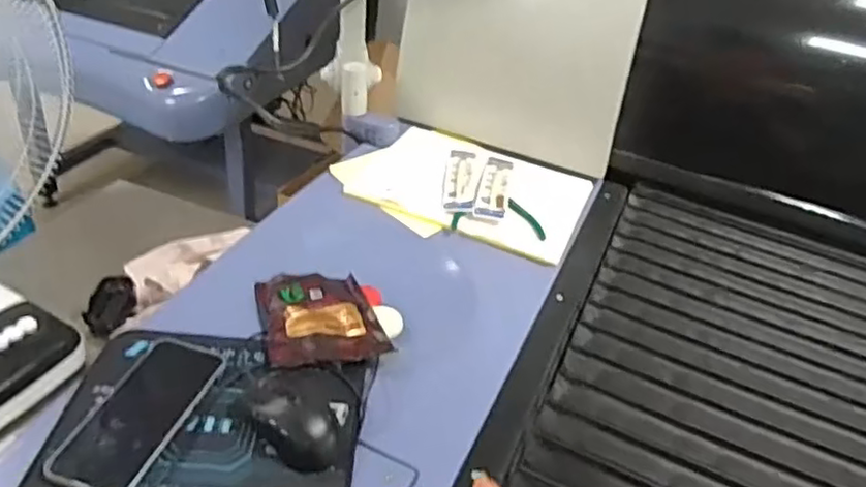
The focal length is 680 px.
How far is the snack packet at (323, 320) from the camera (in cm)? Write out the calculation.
Edge pixels: (262, 338), (389, 339)
Actual size ≈ 13.9 cm
Size in pixels = √((389 - 262)² + (339 - 338)²) = 127 px
Depth = focal length × actual size / size in pixels = 680 × 13.9 / 127 = 74.4 cm
